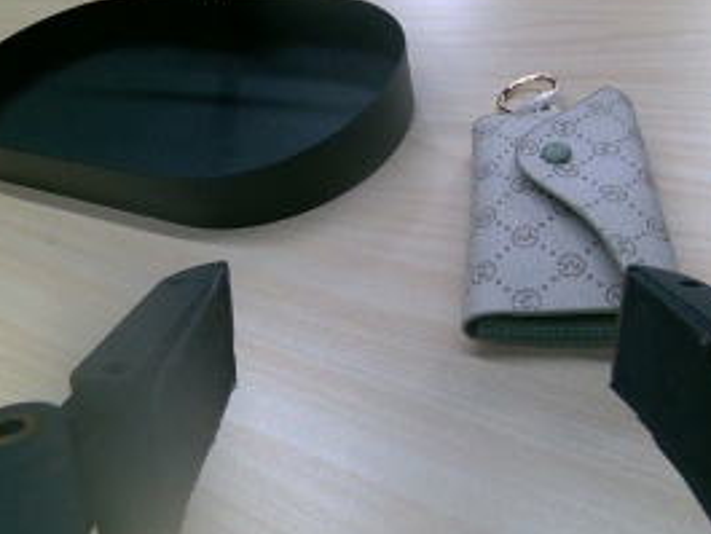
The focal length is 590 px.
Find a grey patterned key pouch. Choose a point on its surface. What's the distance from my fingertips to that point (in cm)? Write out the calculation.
Where the fingertips would meet: pixel (418, 296), depth: about 11.2 cm
Grey patterned key pouch: pixel (567, 224), depth: about 18.9 cm
Forward = object depth - fingertip depth = 18.9 - 11.2 = 7.7 cm
Right of the fingertips: about 5.5 cm
Down from the fingertips: about -1.9 cm
Distance = sqrt(forward^2 + right^2 + down^2) = sqrt(7.7^2 + 5.5^2 + (-1.9)^2) = 9.7 cm
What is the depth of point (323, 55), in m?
0.335
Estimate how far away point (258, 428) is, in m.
0.188
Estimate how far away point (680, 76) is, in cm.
26.4
